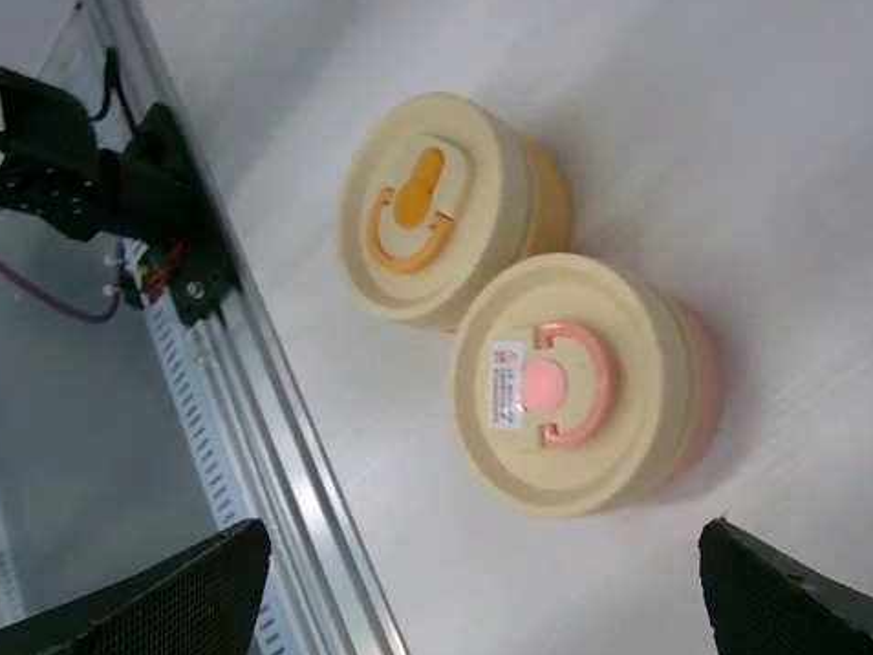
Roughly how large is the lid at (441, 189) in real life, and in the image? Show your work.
Real size ≈ 10.9 cm
Edges: (399, 318), (470, 103)
Size in the image = √((470 - 399)² + (318 - 103)²) = 226 px
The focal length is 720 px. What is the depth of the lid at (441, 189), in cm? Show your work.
Distance = focal length · real size / size in the image = 720 · 10.9 / 226 = 34.7 cm
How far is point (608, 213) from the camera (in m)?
0.37
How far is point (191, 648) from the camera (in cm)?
11.3
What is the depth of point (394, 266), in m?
0.36
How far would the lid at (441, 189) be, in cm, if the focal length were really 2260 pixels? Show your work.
Distance = focal length · real size / size in the image = 2260 · 10.9 / 226 = 109.0 cm
